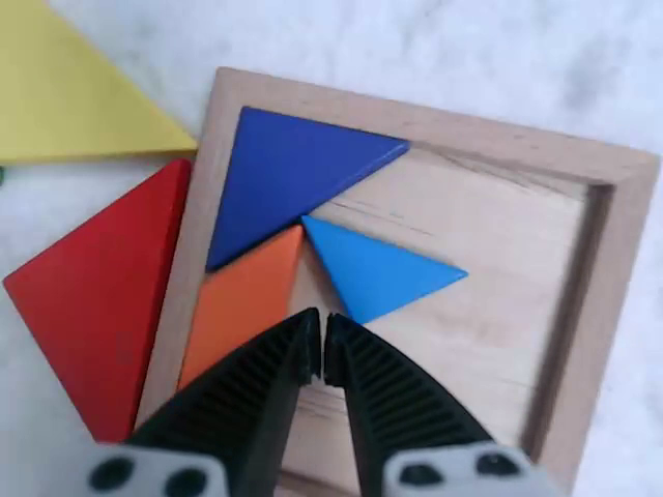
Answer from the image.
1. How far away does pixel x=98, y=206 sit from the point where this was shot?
0.143 m
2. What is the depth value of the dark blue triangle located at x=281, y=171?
0.134 m
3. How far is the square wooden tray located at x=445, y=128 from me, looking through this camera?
0.129 m
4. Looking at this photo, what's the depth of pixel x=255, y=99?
0.133 m
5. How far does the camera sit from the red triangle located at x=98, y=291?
0.140 m
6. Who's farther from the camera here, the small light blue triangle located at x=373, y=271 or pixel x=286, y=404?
the small light blue triangle located at x=373, y=271
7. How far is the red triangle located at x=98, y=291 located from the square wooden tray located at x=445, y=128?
0.112 m
